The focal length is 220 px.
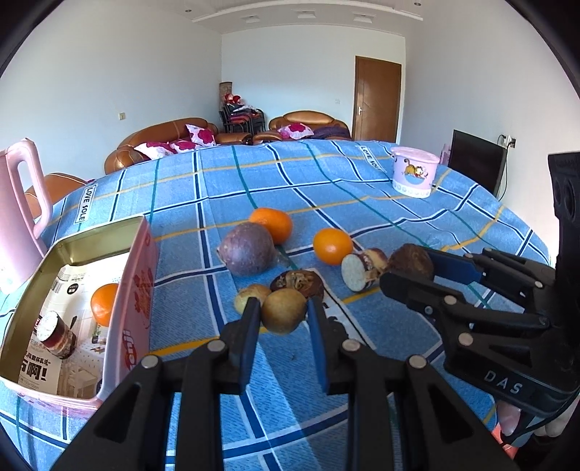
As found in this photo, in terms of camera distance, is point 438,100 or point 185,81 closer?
point 438,100

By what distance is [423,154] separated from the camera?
342 millimetres

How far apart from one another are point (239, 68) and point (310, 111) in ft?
5.665

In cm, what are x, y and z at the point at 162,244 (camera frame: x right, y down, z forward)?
(-14.4, -0.4, 23.6)

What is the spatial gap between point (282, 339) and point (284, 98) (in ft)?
14.346

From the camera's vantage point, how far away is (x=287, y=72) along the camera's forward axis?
315.5 centimetres

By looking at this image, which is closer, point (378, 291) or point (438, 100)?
point (378, 291)

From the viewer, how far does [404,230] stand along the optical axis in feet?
0.823

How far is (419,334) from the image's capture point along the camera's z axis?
140mm

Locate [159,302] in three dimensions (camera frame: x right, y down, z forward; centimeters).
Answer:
(-11.0, 4.8, 16.9)

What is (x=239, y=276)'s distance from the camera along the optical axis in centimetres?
18.7

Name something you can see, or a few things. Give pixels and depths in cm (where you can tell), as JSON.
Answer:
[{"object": "purple fruit", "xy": [248, 249], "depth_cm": 17.3}, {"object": "pink tin", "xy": [132, 290], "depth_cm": 13.5}, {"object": "jar", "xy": [58, 334]}, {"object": "cracked dark fruit", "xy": [297, 283], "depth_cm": 16.0}, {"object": "small tan round fruit", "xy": [284, 314], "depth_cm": 11.2}]

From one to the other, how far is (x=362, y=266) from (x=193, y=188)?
28.9 cm

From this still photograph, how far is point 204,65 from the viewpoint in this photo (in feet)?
9.006

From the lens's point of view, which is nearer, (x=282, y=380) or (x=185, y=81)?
(x=282, y=380)

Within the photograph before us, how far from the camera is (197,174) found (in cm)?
35.3

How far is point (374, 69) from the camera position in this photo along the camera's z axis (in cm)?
280.5

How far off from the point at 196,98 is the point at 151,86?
105.0cm
